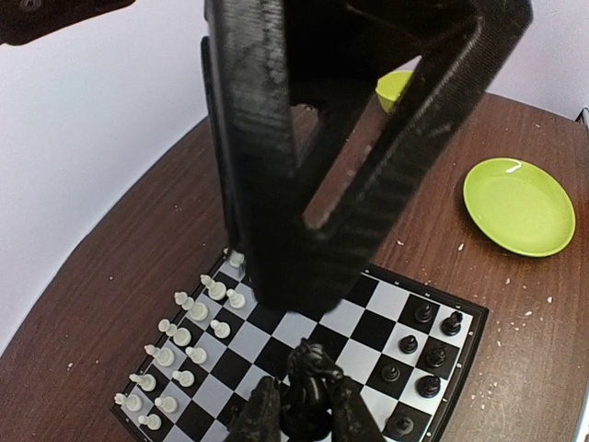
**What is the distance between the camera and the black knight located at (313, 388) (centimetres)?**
About 8.4 centimetres.

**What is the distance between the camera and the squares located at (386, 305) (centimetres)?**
About 27.2 centimetres.

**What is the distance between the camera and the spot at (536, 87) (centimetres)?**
About 43.3 centimetres.

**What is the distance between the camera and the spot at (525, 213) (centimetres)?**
About 30.7 centimetres.

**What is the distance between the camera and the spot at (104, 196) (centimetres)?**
About 48.8 centimetres.

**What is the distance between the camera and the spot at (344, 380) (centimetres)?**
About 8.6 centimetres.

